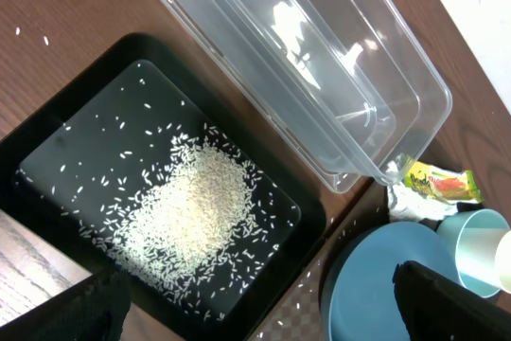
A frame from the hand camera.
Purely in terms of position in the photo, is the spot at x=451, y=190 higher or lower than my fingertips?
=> higher
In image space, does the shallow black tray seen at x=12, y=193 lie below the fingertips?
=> no
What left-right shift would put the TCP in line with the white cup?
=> right by 28.2 centimetres
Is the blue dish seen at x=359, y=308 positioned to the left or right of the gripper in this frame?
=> right
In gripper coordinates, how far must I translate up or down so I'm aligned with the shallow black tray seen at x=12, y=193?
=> down by 6.0 centimetres
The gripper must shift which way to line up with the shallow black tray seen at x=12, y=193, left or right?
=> left
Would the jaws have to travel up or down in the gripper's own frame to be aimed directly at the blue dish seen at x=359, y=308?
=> down
